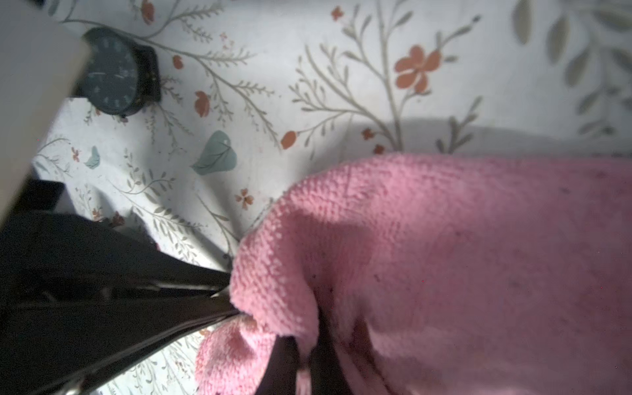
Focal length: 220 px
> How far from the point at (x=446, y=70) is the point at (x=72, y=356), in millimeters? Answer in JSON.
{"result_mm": 134}
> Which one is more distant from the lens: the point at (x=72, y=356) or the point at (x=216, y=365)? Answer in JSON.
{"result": "point at (x=216, y=365)"}
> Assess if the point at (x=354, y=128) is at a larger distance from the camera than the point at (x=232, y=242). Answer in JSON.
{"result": false}
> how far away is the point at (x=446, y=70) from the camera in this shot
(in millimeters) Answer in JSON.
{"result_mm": 67}
